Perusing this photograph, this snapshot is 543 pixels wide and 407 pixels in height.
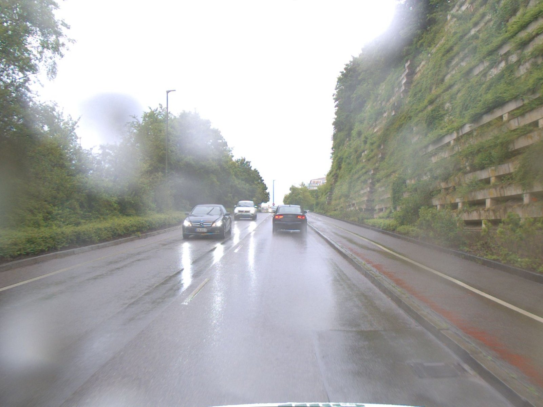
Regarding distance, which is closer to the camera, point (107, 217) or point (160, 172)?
point (107, 217)

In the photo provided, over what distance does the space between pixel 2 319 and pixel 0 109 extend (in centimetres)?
750

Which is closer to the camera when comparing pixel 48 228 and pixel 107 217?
pixel 48 228

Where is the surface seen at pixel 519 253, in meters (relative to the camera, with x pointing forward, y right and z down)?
(12.37, 5.68, 1.11)

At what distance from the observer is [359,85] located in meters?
57.9

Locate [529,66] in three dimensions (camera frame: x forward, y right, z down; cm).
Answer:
(1554, 745, -377)

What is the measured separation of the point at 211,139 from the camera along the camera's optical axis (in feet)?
143

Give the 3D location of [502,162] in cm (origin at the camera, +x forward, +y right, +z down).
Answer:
(1498, 640, -108)

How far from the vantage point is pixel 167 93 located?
35632 millimetres

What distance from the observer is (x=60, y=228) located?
634 inches

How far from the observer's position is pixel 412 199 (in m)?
22.6

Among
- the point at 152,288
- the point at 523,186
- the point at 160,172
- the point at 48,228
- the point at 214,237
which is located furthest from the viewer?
the point at 160,172

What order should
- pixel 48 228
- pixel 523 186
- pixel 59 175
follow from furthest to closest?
pixel 59 175
pixel 48 228
pixel 523 186

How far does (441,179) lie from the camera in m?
20.3

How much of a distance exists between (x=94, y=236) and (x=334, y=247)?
25.9 feet

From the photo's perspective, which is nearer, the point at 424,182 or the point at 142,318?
the point at 142,318

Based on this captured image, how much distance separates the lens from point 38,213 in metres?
16.8

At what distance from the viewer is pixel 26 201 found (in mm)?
16908

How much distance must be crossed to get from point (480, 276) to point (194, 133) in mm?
34902

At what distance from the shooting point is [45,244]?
1435 centimetres

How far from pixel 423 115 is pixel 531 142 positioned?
13.1m

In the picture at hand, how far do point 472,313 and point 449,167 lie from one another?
532 inches

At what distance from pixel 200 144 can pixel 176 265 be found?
3070 centimetres
